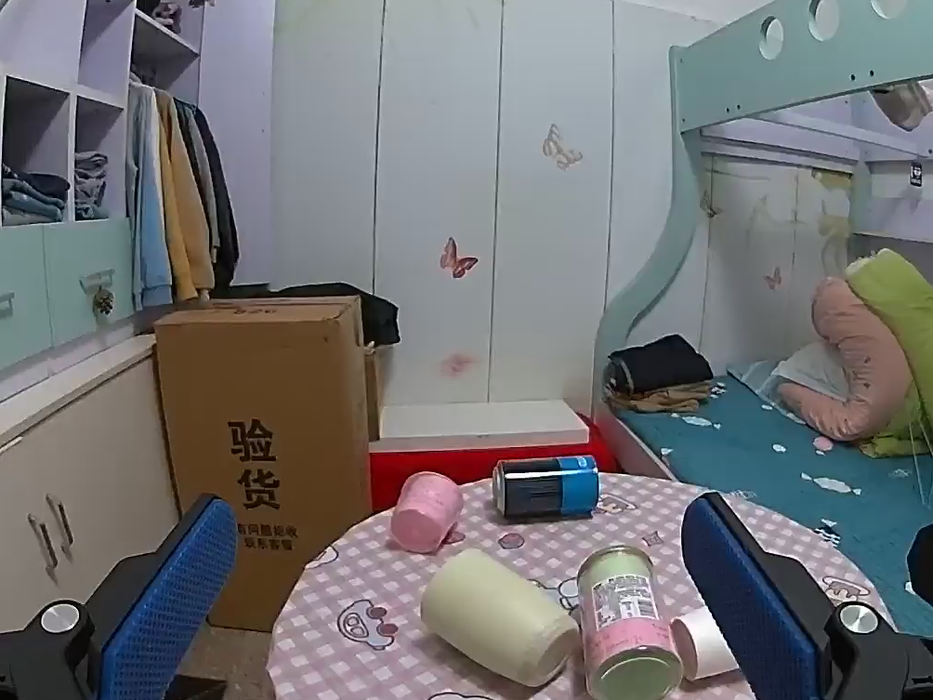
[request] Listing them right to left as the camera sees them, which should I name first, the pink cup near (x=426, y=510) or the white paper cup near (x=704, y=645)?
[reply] the white paper cup
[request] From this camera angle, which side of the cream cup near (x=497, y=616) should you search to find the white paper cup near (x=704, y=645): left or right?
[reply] right
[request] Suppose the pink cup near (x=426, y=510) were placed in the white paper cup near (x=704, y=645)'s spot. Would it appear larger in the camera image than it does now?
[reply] yes
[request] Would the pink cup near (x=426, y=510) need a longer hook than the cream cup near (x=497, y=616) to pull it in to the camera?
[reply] yes
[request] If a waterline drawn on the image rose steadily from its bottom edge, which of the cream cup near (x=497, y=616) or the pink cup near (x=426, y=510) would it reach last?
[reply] the pink cup
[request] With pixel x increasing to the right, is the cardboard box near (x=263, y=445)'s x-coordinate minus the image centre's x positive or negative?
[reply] negative
